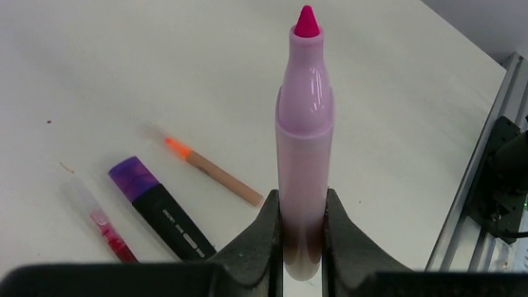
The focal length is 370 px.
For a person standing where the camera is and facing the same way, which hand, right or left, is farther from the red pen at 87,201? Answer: right
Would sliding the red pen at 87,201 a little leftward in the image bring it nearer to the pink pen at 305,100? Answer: no
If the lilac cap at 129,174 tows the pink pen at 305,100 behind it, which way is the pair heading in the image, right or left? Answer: left
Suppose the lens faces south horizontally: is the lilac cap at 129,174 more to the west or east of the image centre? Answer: east
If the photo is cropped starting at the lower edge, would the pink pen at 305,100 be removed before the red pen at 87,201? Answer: no
